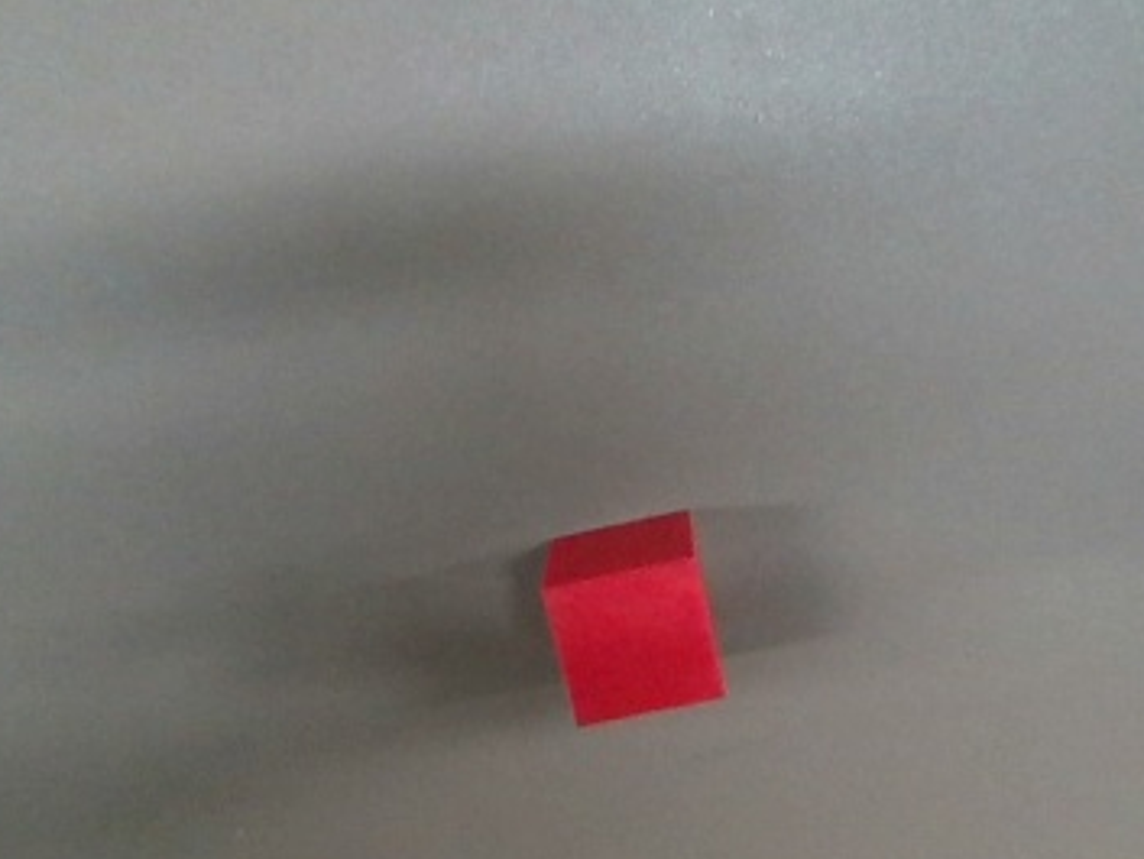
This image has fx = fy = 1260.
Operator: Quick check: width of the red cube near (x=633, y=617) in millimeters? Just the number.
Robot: 36
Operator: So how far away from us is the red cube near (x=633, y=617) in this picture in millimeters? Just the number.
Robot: 280
